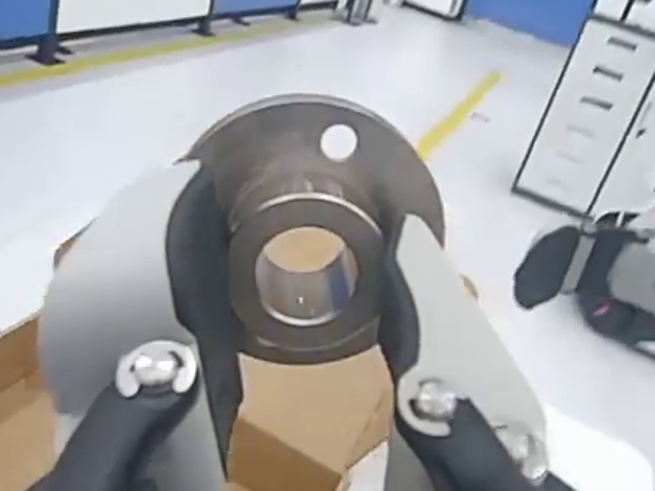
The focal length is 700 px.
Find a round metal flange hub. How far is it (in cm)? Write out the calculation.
Location: (314, 182)
Endpoints: (293, 95), (362, 350)
Apparent size = √((362 - 293)² + (350 - 95)²) = 264 px
Physical size ≈ 5.3 cm
Depth = focal length · physical size / apparent size = 700 · 5.3 / 264 = 14.1 cm
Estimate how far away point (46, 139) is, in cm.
236.9
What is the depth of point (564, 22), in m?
6.632
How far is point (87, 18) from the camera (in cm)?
333.3
